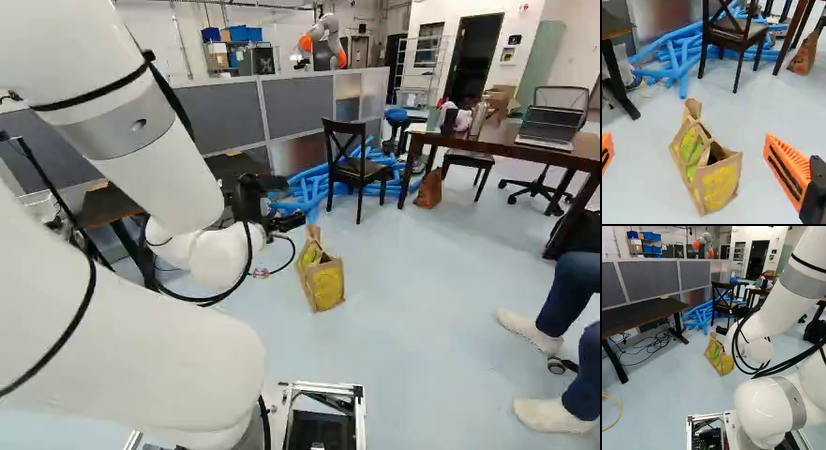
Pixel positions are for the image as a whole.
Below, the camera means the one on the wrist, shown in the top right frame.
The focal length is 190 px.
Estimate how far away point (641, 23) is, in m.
1.683
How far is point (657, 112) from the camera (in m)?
1.423
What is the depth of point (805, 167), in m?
0.131
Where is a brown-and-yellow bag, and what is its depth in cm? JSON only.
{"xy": [718, 182], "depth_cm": 81.2}
